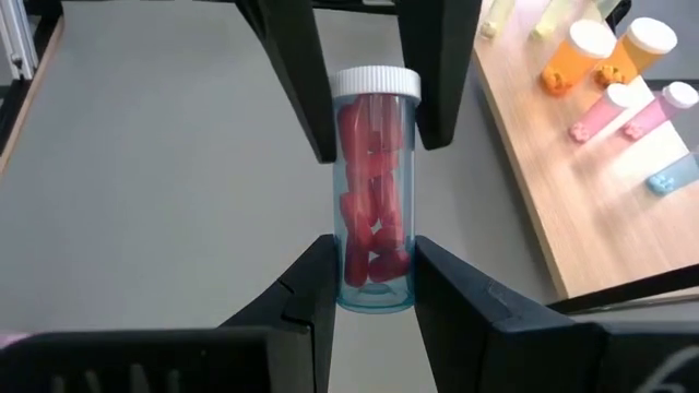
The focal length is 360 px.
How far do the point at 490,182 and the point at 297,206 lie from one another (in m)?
0.211

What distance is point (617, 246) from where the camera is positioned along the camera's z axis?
31.8 centimetres

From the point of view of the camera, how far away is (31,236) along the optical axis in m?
0.325

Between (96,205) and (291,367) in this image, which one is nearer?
(291,367)

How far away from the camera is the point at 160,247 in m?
0.329

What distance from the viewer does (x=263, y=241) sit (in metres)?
0.339

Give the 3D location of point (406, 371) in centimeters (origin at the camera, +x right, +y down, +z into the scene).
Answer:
(5.0, 15.0, 30.0)

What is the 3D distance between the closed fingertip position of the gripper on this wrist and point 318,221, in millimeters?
248

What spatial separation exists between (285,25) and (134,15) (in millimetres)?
502

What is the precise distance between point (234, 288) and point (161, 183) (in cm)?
13.5

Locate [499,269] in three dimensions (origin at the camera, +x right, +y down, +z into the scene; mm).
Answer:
(148, 73, 346)

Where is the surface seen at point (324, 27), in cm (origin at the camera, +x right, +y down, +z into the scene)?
(-3.1, -22.4, 47.7)

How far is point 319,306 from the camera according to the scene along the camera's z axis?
0.070 metres

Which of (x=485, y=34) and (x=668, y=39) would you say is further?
(x=485, y=34)

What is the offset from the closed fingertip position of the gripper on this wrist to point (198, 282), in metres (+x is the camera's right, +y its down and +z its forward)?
(-0.145, 0.060, 0.209)

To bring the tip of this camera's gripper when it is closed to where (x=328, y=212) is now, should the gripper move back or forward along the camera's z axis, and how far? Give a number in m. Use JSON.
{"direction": "forward", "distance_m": 0.249}

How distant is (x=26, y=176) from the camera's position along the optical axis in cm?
35.1

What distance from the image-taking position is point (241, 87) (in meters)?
0.420

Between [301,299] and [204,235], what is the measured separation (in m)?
0.298

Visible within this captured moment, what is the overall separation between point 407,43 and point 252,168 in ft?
0.952

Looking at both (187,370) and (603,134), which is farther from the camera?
(603,134)

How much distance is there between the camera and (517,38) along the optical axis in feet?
1.428

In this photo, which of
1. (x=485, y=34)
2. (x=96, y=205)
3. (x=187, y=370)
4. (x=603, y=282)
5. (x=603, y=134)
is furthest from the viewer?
(x=485, y=34)

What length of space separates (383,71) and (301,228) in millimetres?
273

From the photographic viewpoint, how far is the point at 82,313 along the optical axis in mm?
299

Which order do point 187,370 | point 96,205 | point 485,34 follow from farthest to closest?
point 485,34, point 96,205, point 187,370

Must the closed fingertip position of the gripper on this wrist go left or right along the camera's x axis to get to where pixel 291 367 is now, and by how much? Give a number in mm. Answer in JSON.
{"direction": "left", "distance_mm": 19}
